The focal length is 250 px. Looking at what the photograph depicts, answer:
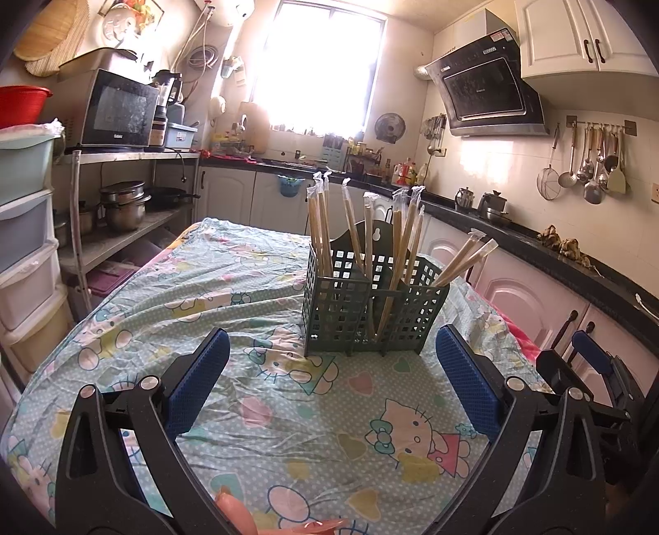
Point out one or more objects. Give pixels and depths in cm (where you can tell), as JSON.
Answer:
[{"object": "microwave", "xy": [111, 111]}, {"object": "dark green slotted utensil caddy", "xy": [373, 307], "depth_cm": 29.5}]

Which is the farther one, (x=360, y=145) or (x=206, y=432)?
(x=360, y=145)

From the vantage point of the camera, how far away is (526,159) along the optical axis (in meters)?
0.980

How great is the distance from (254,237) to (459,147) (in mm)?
1703

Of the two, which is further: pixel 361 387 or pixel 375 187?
pixel 375 187

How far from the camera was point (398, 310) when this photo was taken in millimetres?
301

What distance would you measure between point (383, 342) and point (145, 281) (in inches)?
15.34

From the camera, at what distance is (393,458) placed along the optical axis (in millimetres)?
175

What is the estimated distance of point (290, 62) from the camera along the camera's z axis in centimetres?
185.0

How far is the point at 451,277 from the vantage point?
0.290 m

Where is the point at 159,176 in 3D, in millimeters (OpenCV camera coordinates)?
(-1221, -622, 1460)

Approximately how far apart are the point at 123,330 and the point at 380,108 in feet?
8.168

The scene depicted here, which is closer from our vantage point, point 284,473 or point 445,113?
point 284,473

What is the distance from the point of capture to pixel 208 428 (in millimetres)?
170

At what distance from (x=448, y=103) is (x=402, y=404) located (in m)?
1.967

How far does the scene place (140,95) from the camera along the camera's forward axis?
0.600 m

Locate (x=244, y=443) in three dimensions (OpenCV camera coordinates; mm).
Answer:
(-72, 154, 168)

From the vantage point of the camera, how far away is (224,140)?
72.19 inches
